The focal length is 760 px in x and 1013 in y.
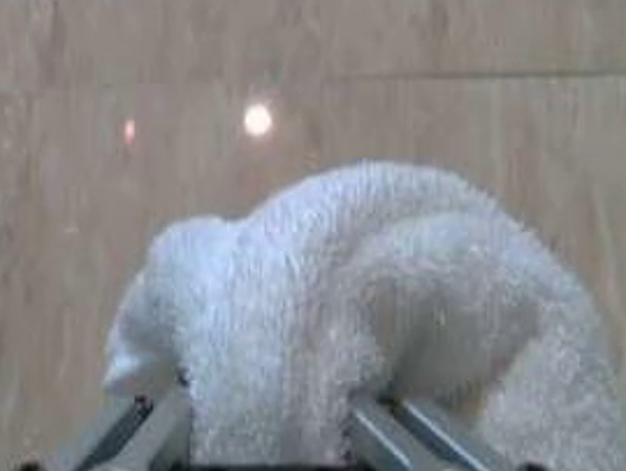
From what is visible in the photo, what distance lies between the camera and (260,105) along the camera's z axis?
33.1 centimetres

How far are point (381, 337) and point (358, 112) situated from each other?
0.174 metres

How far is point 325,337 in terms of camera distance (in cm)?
16.0

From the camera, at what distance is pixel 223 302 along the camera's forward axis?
0.549 ft

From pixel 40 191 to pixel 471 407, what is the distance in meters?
0.228

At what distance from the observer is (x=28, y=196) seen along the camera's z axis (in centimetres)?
33.1

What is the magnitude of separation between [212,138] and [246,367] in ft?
0.592

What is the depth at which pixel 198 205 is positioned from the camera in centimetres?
32.4

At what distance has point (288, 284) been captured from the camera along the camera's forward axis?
6.41 inches

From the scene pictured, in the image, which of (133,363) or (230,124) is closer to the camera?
(133,363)

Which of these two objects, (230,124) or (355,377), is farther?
(230,124)

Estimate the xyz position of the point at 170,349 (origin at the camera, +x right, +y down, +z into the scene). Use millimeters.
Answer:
(-34, 20, 180)

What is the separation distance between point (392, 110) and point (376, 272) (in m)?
0.171

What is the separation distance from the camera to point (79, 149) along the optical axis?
0.333 meters

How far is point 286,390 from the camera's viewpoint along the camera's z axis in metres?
0.157

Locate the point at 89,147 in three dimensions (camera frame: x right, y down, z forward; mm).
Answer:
(-102, -30, 333)

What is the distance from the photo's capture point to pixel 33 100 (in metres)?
0.339

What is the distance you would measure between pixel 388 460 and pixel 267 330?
0.108 feet

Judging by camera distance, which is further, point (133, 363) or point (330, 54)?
point (330, 54)

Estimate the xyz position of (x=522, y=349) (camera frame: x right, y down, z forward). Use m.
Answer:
(0.044, 0.018, 0.172)

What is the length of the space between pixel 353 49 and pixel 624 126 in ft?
0.365
